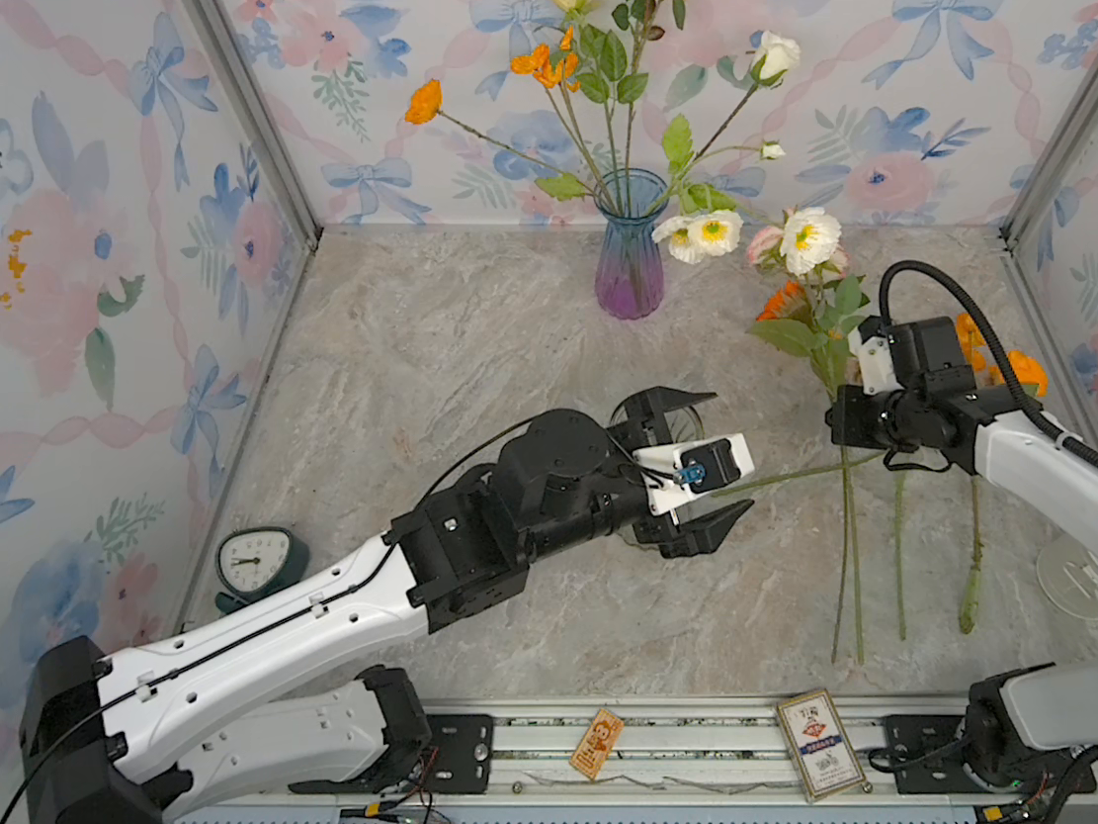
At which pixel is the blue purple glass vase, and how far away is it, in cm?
(631, 263), 104.7 cm
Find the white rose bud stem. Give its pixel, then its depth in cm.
(775, 55), 83.6 cm
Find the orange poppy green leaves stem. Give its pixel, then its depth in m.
(973, 578), 0.852 m
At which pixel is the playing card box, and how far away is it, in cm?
(823, 758), 74.1 cm
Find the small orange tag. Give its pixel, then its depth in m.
(601, 735), 0.759 m
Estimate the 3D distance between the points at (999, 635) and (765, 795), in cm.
32.3
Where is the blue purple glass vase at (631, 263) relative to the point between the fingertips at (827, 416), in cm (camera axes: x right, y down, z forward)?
-24.0, -19.7, 13.7
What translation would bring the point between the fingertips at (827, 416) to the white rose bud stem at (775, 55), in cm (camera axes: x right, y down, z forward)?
-8.0, -42.0, -7.3
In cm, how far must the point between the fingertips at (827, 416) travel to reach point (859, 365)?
10.6
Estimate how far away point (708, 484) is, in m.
0.52
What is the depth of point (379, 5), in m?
0.97
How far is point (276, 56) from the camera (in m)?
1.02
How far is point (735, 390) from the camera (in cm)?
104.4
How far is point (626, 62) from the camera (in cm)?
94.4
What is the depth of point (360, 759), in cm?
61.6
